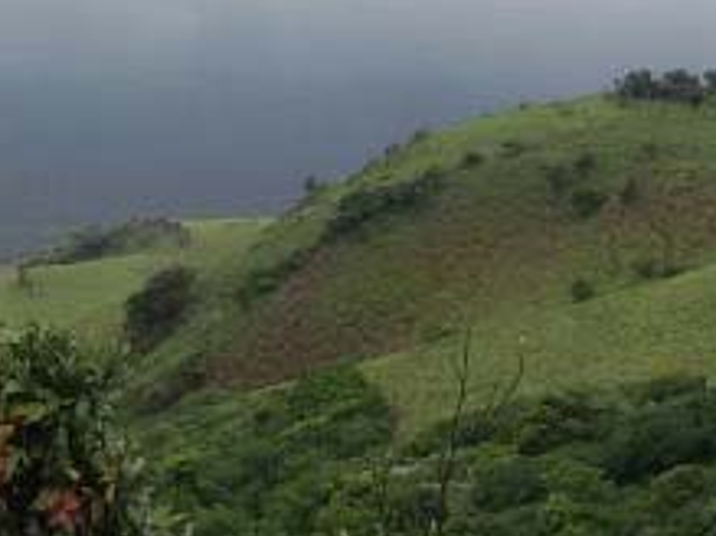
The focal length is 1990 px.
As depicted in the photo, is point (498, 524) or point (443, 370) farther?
point (443, 370)

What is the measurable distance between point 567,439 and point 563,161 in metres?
33.2

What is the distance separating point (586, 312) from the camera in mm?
53833

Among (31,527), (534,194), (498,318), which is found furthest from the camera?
(534,194)

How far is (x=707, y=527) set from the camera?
35.7 m

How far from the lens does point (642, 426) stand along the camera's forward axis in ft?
138

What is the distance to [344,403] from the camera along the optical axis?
51.9 meters

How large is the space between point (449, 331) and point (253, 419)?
8.85 m

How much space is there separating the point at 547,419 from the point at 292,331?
24.7 meters

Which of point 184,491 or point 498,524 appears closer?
point 498,524

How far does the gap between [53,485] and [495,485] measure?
26.2 metres

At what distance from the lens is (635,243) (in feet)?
219

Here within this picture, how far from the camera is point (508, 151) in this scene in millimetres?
79167

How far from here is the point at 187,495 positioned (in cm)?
4829

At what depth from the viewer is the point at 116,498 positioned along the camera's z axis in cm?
1621

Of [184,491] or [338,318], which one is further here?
[338,318]

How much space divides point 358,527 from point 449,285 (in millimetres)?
30006

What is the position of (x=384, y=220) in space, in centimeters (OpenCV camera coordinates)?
(93, -179, 7597)

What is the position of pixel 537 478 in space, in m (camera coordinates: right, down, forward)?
(3.62, 4.30, 41.18)

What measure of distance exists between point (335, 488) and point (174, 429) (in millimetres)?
15594

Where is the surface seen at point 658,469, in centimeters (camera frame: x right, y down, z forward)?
(597, 403, 4073)

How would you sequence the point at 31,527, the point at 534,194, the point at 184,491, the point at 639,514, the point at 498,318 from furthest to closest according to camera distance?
the point at 534,194 → the point at 498,318 → the point at 184,491 → the point at 639,514 → the point at 31,527

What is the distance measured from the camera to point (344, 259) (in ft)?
241
